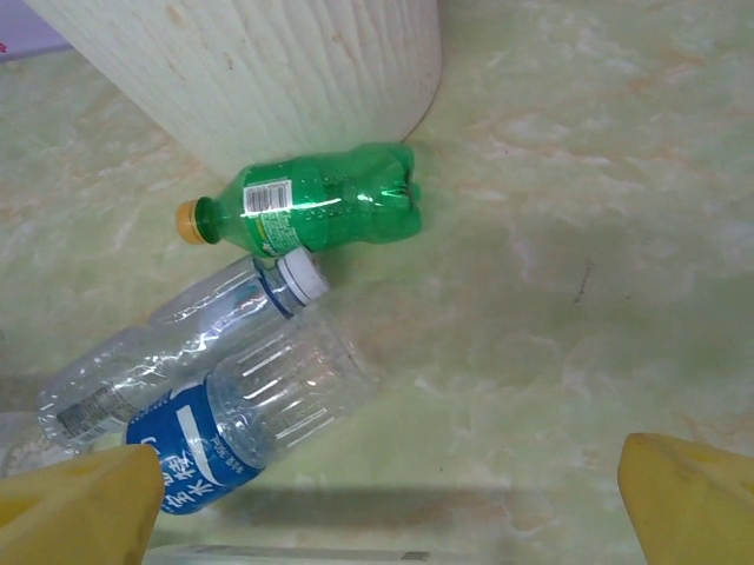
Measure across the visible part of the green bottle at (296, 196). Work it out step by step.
Actual size ≈ 5.2 cm
Edge pixels: (291, 159), (304, 247)
Apparent size = √((304 - 291)² + (247 - 159)²) = 89 px
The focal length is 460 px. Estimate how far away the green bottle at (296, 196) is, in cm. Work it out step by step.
Depth = focal length × actual size / apparent size = 460 × 5.2 / 89 = 26.9 cm
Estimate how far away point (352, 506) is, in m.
0.24
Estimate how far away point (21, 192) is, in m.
0.43
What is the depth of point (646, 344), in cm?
23.8
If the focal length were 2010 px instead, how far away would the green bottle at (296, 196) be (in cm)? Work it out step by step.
Depth = focal length × actual size / apparent size = 2010 × 5.2 / 89 = 117.4 cm
